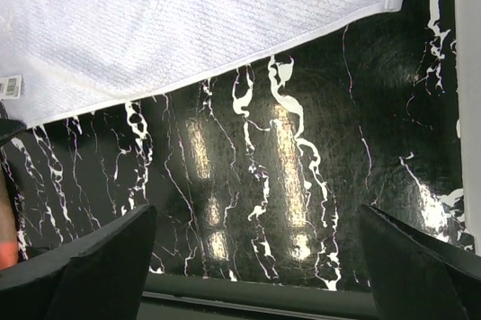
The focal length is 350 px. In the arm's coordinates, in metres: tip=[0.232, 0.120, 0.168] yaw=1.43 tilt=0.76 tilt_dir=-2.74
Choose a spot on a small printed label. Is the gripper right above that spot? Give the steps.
Small printed label: at (9, 84)
Spot straight below the gripper: (342, 150)
Offset right in the picture: about -0.418 m
Offset up in the picture: about 0.054 m
Picture right, in the arm's axes = (cos(yaw), sin(yaw)) = (cos(1.43), sin(1.43)) = (0.140, 0.990)
Picture up, in the arm's axes = (-sin(yaw), cos(yaw)) = (-0.990, 0.140)
Move = offset right * picture right + offset up * picture up = -0.418 * (0.140, 0.990) + 0.054 * (-0.990, 0.140) = (-0.112, -0.406) m
New position = tip + move = (0.232, 0.120) + (-0.112, -0.406) = (0.120, -0.286) m
Length of the move = sqrt((-0.112)^2 + (-0.406)^2) = 0.421 m
Lined up (within 0.02 m)? 0.421 >= 0.02, so no
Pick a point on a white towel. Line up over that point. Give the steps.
White towel: at (101, 28)
Spot straight below the gripper: (342, 150)
Offset right in the picture: about -0.246 m
Offset up in the picture: about 0.109 m
Picture right, in the arm's axes = (cos(yaw), sin(yaw)) = (cos(1.43), sin(1.43)) = (0.140, 0.990)
Picture up, in the arm's axes = (-sin(yaw), cos(yaw)) = (-0.990, 0.140)
Move = offset right * picture right + offset up * picture up = -0.246 * (0.140, 0.990) + 0.109 * (-0.990, 0.140) = (-0.142, -0.228) m
New position = tip + move = (0.232, 0.120) + (-0.142, -0.228) = (0.090, -0.108) m
Length of the move = sqrt((-0.142)^2 + (-0.228)^2) = 0.269 m
Lined up before the move (within 0.02 m)? 0.269 >= 0.02, so no
